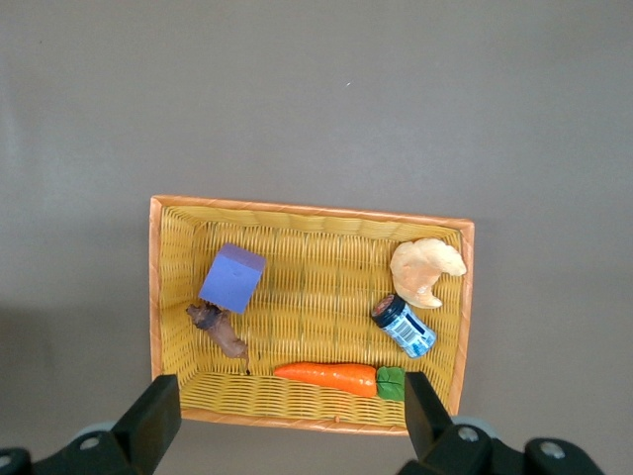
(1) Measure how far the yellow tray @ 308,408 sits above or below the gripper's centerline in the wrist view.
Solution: 20.5 cm down
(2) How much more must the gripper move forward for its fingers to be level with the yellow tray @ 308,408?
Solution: 32.5 cm
